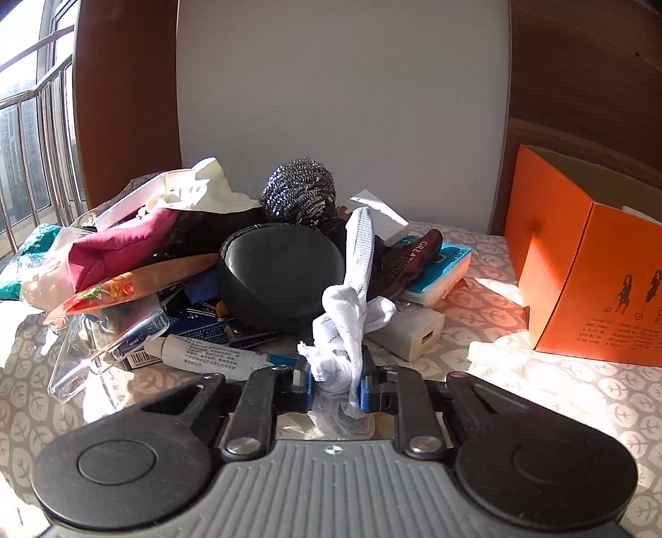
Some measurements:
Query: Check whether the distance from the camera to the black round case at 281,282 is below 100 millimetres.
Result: no
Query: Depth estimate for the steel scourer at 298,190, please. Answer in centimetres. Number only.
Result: 20.6
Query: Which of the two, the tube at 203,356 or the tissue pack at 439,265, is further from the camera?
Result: tissue pack
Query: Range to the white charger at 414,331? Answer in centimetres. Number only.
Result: 17.5
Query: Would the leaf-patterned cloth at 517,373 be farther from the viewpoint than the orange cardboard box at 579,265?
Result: yes
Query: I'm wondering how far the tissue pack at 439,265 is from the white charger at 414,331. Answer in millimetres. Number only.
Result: 54
